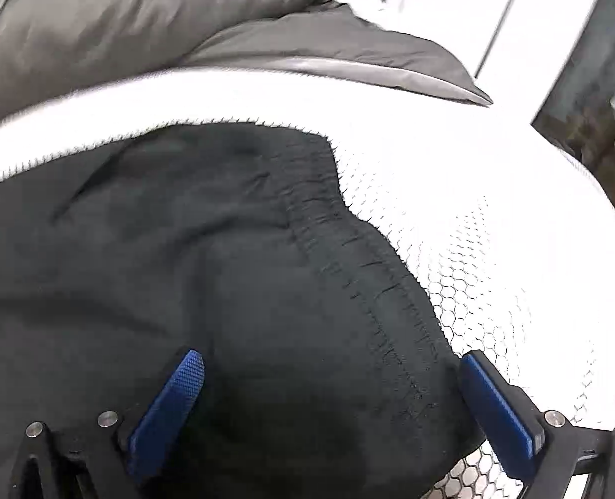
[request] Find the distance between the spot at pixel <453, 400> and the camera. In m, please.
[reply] approx. 0.102 m
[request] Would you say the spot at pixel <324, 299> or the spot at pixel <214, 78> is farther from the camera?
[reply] the spot at pixel <214, 78>
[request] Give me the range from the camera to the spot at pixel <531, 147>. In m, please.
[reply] approx. 0.406 m
